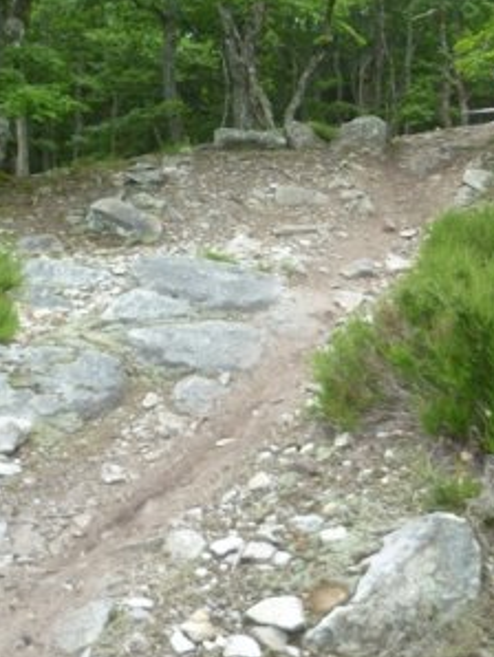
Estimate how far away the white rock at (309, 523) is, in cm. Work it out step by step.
Edge pixels: (291, 524), (323, 520)
Real span ≈ 16.4 cm
Span in the image = √((323 - 291)² + (524 - 520)²) = 32 px
Focal length ≈ 870 px
Distance = focal length × real span / span in the image = 870 × 16.4 / 32 = 445.9 cm
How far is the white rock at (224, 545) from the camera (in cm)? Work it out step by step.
Edge pixels: (210, 553), (243, 539)
Real span ≈ 17.4 cm
Span in the image = √((243 - 210)² + (553 - 539)²) = 36 px
Distance = focal length × real span / span in the image = 870 × 17.4 / 36 = 420.5 cm
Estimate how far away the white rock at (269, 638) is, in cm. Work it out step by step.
Edge pixels: (251, 627), (287, 648)
Real span ≈ 16.7 cm
Span in the image = √((287 - 251)² + (648 - 627)²) = 42 px
Distance = focal length × real span / span in the image = 870 × 16.7 / 42 = 345.9 cm
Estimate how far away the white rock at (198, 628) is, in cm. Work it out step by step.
Edge pixels: (190, 615), (212, 639)
Real span ≈ 13.5 cm
Span in the image = √((212 - 190)² + (639 - 615)²) = 33 px
Distance = focal length × real span / span in the image = 870 × 13.5 / 33 = 355.9 cm
